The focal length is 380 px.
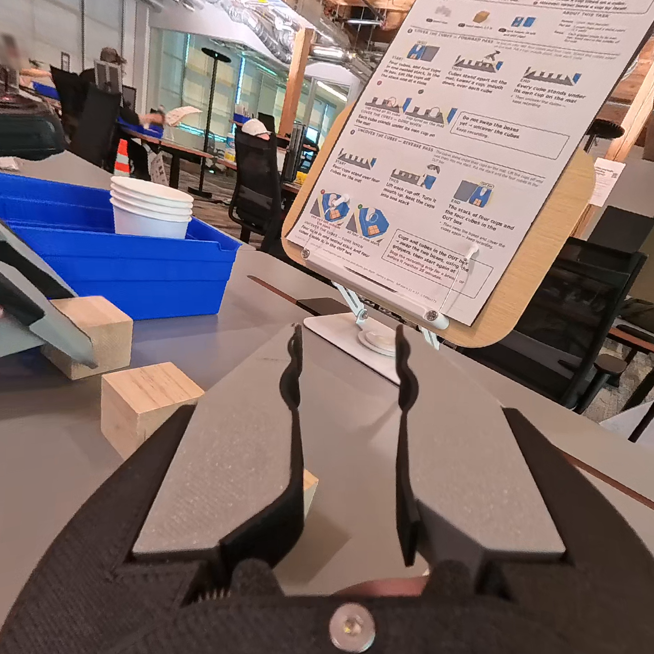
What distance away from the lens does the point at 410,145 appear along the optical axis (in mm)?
493

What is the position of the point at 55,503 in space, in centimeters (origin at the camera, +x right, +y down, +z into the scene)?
(-15.9, 10.7, 23.0)

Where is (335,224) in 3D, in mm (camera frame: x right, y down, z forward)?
(15, -130, 522)

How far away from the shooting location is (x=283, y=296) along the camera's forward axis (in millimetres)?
697

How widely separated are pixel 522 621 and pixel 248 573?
3.9 cm

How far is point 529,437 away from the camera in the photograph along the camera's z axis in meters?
0.080

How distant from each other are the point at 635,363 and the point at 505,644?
5880 mm

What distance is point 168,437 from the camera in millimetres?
84

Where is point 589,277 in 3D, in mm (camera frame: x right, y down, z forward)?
(884, -158, 1243)

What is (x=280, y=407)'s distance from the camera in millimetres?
93

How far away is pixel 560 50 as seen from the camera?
1.446 feet

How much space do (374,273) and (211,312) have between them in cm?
22.8

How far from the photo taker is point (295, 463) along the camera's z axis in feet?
0.250

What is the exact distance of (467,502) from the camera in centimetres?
6.6

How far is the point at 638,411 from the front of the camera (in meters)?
1.860
